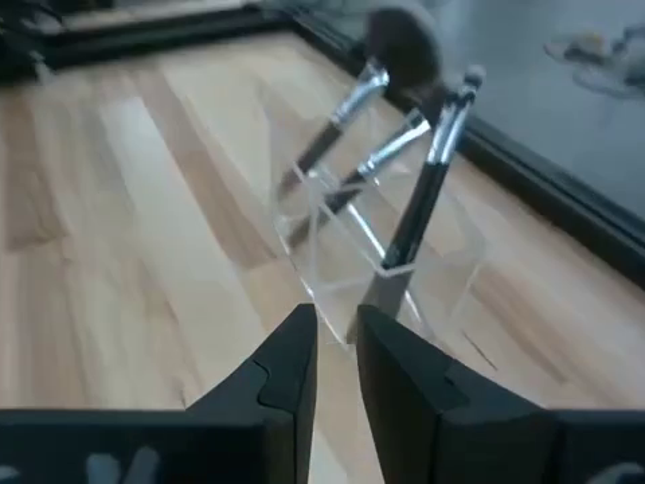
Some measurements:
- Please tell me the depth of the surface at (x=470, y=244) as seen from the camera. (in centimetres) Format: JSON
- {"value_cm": 31}
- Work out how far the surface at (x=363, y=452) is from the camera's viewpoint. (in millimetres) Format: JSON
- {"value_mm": 203}
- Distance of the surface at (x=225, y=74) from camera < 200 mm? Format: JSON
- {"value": false}
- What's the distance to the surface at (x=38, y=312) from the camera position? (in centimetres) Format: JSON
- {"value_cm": 24}
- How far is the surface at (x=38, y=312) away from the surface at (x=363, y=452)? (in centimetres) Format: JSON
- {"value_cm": 20}
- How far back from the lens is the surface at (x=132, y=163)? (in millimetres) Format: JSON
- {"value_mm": 353}
